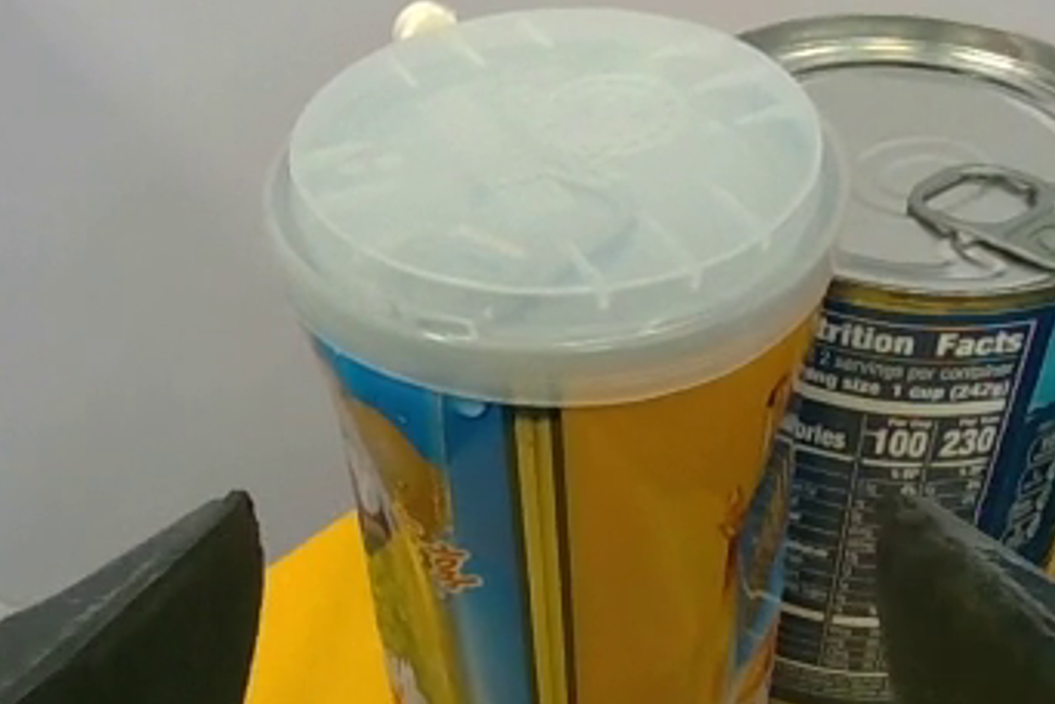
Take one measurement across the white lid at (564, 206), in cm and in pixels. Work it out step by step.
Real span ≈ 6.2 cm
Opposite edges: (269, 206), (840, 206)
Span in the image = 840 − 269 = 571 px
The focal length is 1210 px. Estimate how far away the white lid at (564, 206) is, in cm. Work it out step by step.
Depth = focal length × real span ÷ span in the image = 1210 × 6.2 ÷ 571 = 13.1 cm
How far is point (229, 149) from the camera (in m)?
0.424
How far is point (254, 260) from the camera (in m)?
0.456
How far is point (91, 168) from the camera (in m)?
0.448
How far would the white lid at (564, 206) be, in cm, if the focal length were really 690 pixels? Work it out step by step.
Depth = focal length × real span ÷ span in the image = 690 × 6.2 ÷ 571 = 7.5 cm
